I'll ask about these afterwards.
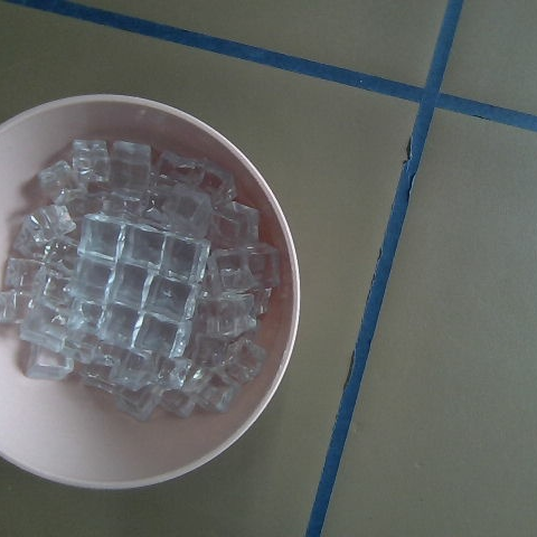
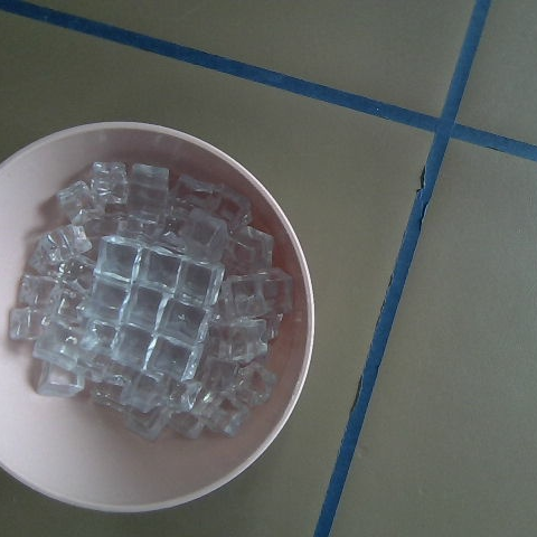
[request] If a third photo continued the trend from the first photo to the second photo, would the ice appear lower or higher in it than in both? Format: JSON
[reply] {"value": "lower"}
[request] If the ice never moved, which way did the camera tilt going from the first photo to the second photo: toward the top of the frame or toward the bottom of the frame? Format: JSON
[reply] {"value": "toward the top of the frame"}
